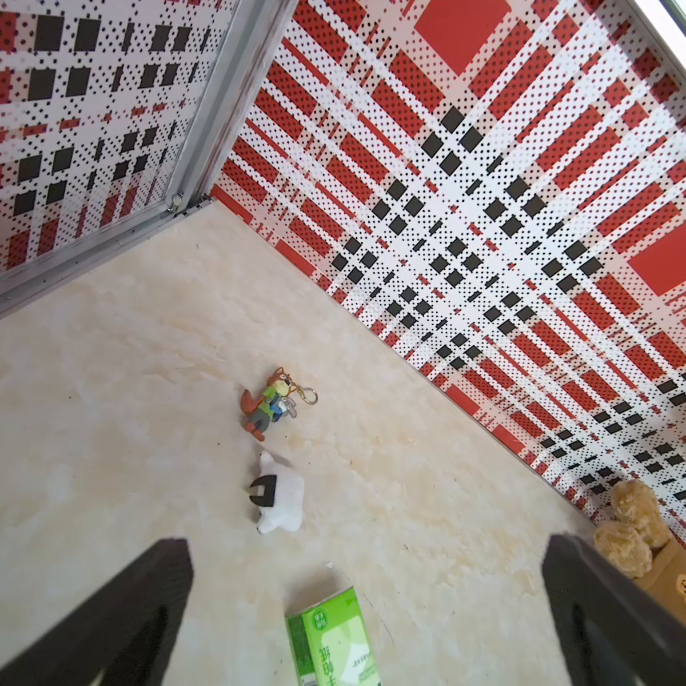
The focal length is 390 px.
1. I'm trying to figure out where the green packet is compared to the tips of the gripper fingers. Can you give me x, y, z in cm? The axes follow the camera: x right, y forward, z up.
(-2.4, 18.5, -16.3)
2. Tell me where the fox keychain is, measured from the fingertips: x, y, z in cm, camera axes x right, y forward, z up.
(-9.8, 27.8, -1.3)
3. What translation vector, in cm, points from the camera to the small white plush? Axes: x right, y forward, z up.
(-7.2, 32.2, -12.8)
